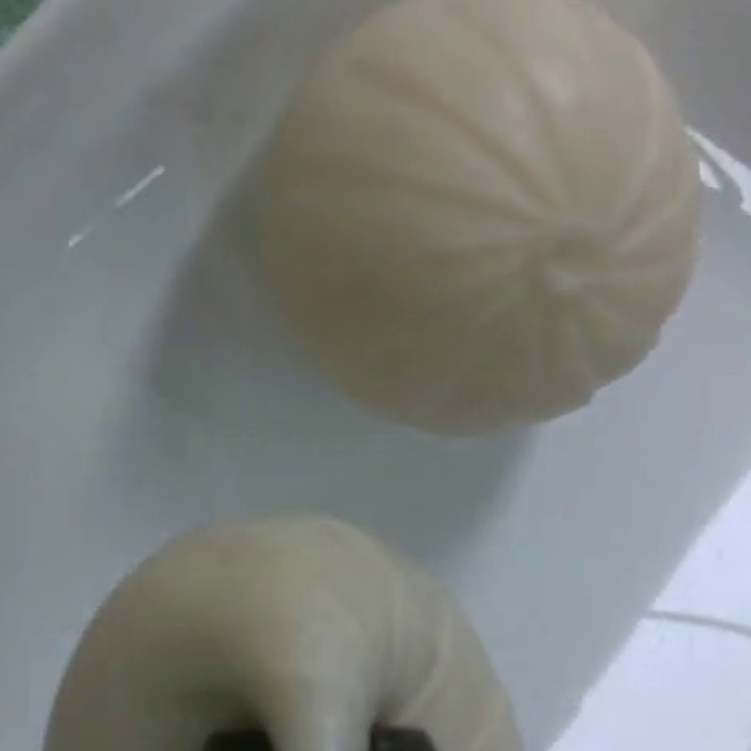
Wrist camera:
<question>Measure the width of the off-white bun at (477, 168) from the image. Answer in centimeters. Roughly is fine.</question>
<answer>~5 cm</answer>
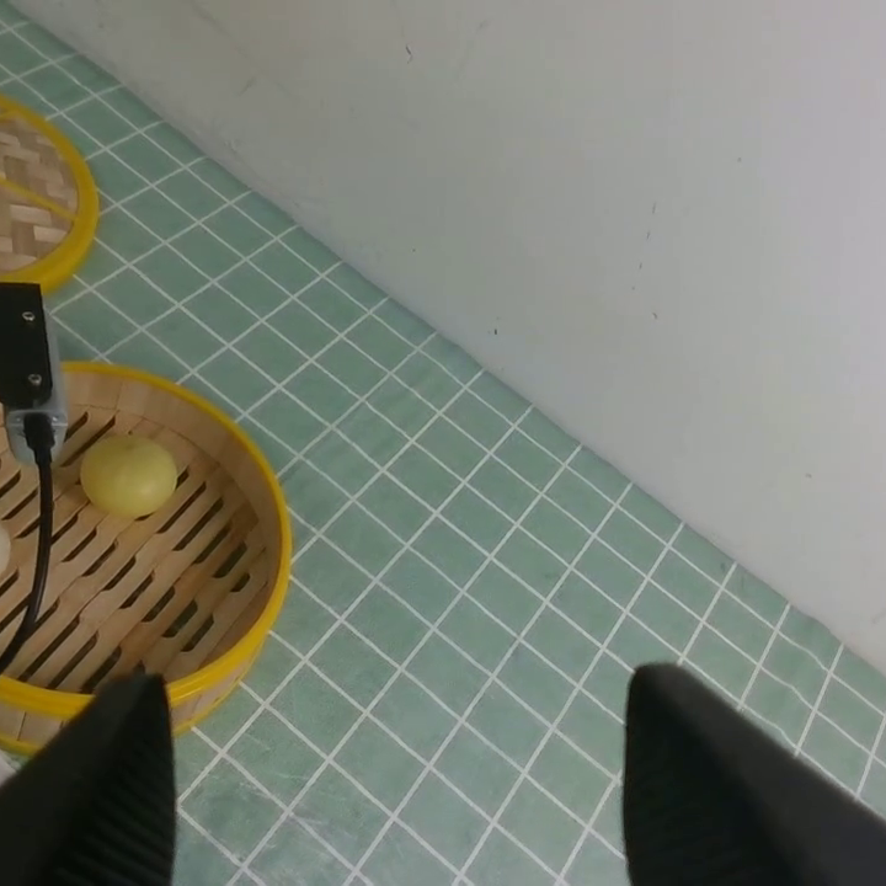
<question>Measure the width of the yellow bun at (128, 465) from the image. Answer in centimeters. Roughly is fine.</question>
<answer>~5 cm</answer>
